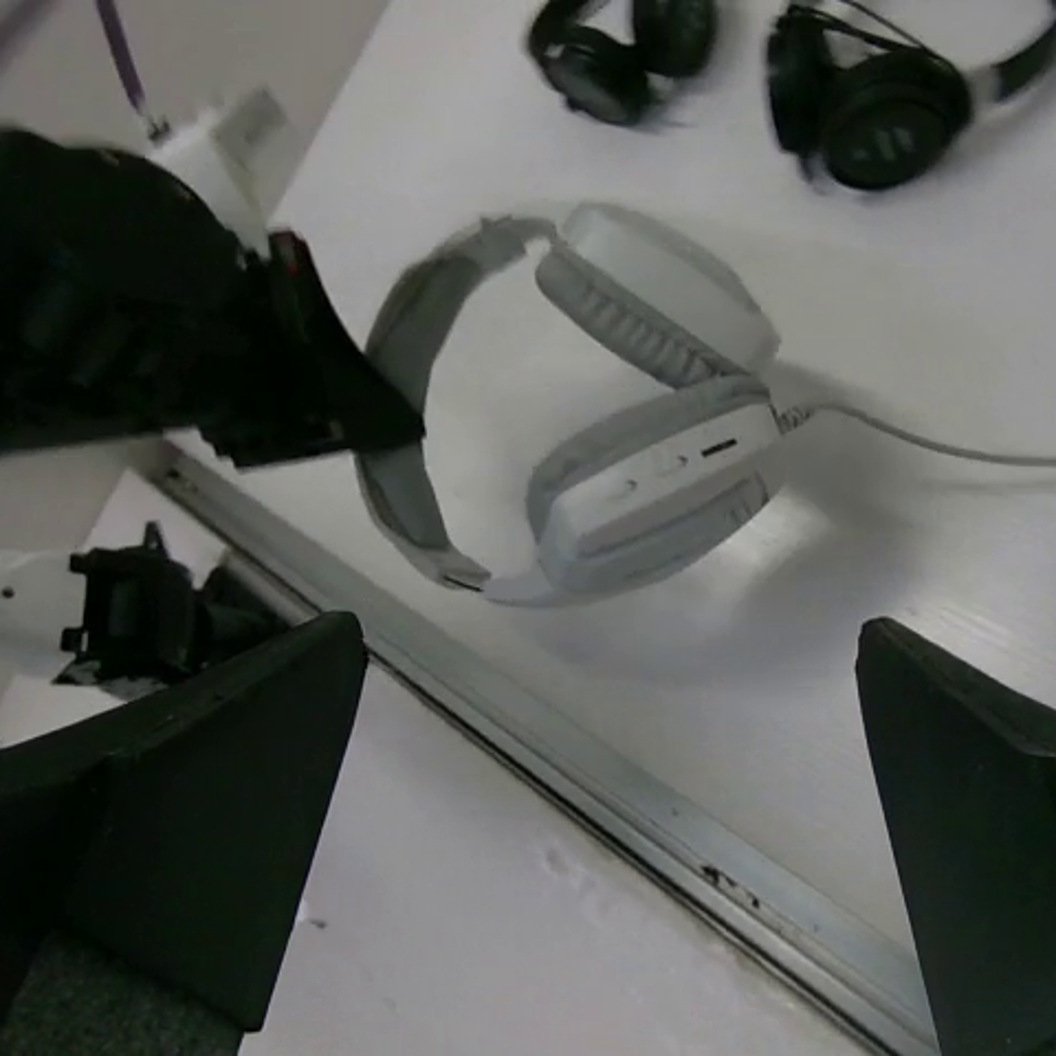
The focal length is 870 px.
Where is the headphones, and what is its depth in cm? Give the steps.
Pixel: (887, 115)
Edges: (768, 95), (1013, 95)
Apparent span = 1013 - 768 = 245 px
Actual span: about 12.6 cm
Depth = focal length * actual span / apparent span = 870 * 12.6 / 245 = 44.7 cm
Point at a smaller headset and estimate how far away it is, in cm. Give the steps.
Pixel: (599, 71)
Edges: (537, 62), (707, 62)
Apparent span = 707 - 537 = 170 px
Actual span: about 11.9 cm
Depth = focal length * actual span / apparent span = 870 * 11.9 / 170 = 60.9 cm
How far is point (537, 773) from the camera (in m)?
0.490
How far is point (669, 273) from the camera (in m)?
0.344
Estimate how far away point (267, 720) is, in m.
0.111
